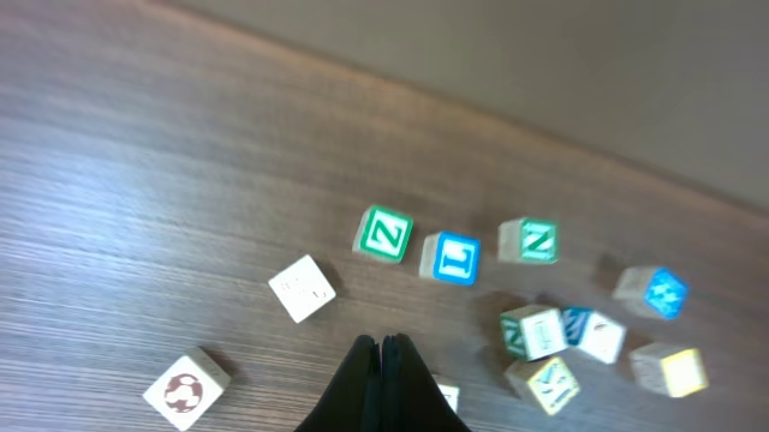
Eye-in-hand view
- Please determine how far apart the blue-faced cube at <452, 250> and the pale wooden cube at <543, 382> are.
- 11.0 centimeters
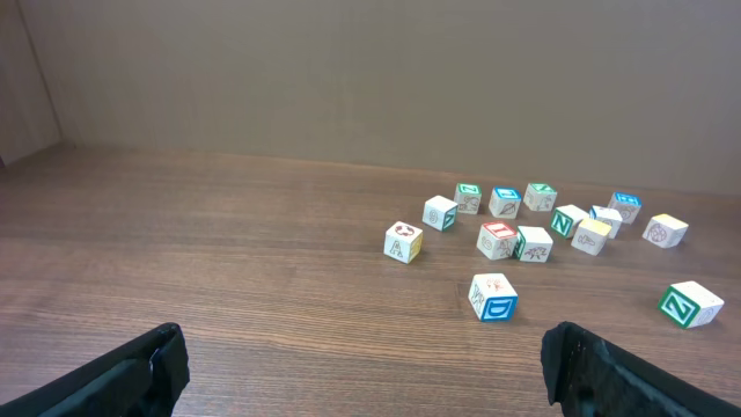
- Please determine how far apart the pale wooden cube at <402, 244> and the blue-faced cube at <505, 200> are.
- 17.9 centimeters
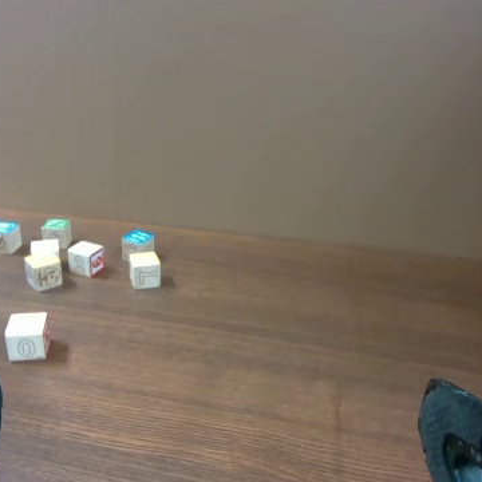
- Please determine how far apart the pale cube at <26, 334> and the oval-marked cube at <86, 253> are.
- 15.0 centimeters
